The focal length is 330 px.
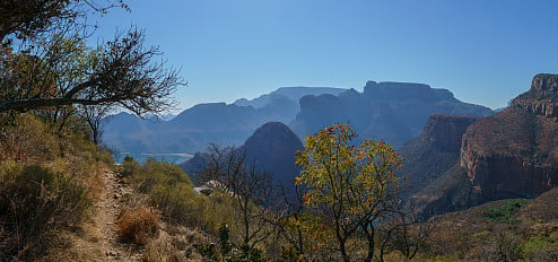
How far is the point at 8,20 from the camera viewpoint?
739 centimetres

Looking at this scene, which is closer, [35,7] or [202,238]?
[35,7]

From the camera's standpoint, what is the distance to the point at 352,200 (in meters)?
8.04

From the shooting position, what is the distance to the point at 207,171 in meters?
15.2

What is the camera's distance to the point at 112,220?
871 centimetres

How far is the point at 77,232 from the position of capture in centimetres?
663

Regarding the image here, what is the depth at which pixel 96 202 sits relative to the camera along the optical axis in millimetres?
9523

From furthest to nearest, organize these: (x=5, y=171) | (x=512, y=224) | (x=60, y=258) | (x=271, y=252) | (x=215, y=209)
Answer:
(x=512, y=224) → (x=215, y=209) → (x=271, y=252) → (x=5, y=171) → (x=60, y=258)

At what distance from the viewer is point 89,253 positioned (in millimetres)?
5958

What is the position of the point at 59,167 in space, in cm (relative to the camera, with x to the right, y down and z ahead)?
(-454, 74, 804)

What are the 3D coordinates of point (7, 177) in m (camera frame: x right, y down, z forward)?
(-4.08, 0.69, 5.96)

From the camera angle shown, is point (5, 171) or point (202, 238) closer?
point (5, 171)

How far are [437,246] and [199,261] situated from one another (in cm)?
1863

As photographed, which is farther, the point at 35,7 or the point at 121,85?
the point at 121,85

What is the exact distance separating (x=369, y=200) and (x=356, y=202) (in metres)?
0.33

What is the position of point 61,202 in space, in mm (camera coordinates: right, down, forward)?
(-3336, 1104, 6010)

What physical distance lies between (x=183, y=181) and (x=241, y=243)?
22.7 ft

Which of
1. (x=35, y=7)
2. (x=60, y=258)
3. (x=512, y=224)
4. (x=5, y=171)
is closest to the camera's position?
(x=60, y=258)

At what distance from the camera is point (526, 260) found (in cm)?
1623

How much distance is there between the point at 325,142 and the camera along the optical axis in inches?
289

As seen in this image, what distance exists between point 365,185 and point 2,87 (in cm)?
1211

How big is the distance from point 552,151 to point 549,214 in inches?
1346

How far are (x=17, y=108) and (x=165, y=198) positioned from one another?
174 inches
